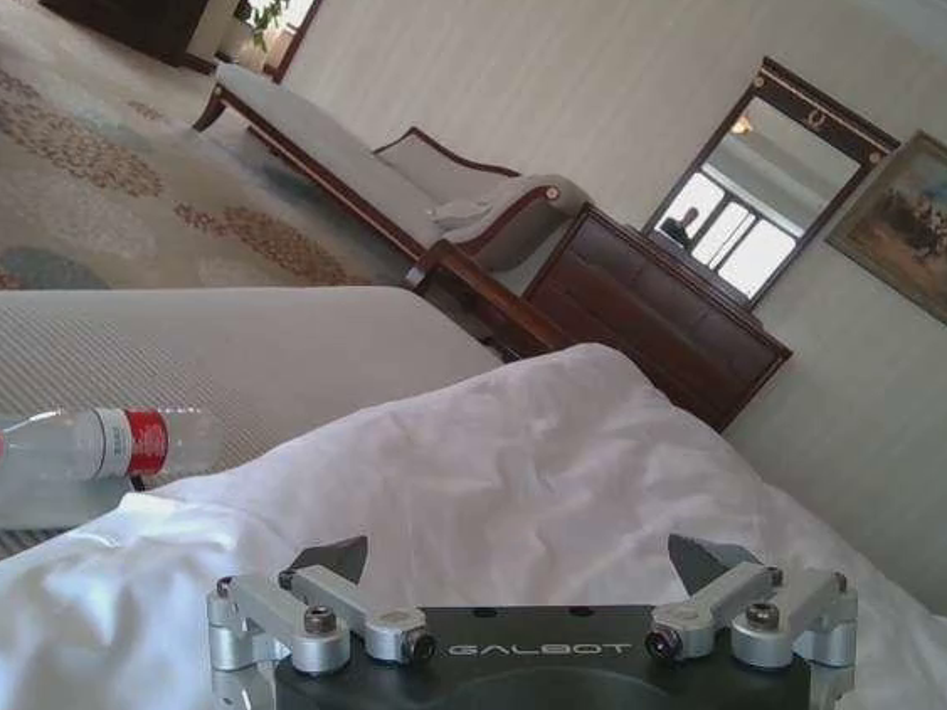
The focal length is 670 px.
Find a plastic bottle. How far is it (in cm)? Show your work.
Position in the image: (61, 446)
Edges: (88, 411), (91, 478)
Size in the image = sqrt((91 - 88)^2 + (478 - 411)^2) = 67 px
Actual size ≈ 5.8 cm
Depth = focal length * actual size / size in the image = 670 * 5.8 / 67 = 58.0 cm
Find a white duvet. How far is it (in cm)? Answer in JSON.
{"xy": [535, 482], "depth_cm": 70.7}
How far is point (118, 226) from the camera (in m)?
2.032
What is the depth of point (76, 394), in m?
0.691
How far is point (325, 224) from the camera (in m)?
3.328
